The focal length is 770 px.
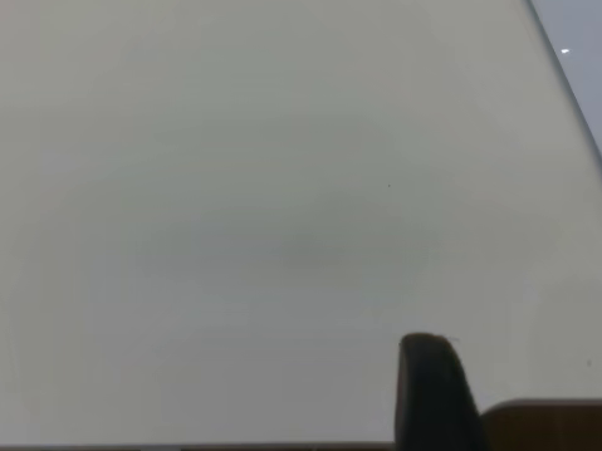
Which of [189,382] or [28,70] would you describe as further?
[28,70]

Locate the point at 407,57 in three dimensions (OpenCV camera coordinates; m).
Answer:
(0.078, -0.124, 0.564)

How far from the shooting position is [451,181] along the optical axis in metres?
0.523

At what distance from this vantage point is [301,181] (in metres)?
0.522

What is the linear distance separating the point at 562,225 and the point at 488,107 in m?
0.099

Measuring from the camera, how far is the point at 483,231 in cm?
50.8

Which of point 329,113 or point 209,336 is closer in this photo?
point 209,336

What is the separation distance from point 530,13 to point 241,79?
0.223m

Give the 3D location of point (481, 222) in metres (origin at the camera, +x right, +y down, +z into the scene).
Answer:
(0.119, -0.002, 0.511)

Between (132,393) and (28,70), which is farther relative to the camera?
(28,70)

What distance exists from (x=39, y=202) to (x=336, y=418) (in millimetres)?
240

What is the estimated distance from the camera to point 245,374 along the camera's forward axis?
46.9 centimetres

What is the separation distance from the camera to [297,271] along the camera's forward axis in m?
0.496

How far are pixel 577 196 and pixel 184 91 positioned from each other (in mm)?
281

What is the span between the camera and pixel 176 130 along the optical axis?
53.7 centimetres

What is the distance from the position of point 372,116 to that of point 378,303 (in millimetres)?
138

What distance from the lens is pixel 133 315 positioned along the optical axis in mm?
483

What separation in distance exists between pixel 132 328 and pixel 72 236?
0.076m

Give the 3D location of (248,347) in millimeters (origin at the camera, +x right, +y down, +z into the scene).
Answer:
(-33, 75, 476)

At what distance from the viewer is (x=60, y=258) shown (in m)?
0.498

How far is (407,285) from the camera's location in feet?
1.618
